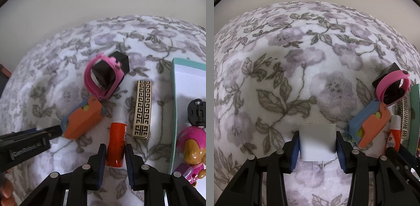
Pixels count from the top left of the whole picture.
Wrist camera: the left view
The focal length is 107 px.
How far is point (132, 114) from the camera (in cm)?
14.6
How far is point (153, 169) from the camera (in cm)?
7.1
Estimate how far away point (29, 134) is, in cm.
8.6
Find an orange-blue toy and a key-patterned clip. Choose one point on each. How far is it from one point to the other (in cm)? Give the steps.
Orange-blue toy: at (84, 121), depth ≈ 13.7 cm
Key-patterned clip: at (142, 114), depth ≈ 12.8 cm
Offset across the image ≈ 7.4 cm
Depth offset = 13.7 - 12.8 = 0.9 cm
Distance = sqrt(offset across the image^2 + depth offset^2) = sqrt(7.4^2 + 0.9^2) = 7.5 cm
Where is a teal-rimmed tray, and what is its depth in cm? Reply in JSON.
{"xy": [176, 107], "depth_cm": 10.2}
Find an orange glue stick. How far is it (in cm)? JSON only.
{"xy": [116, 145], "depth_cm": 11.1}
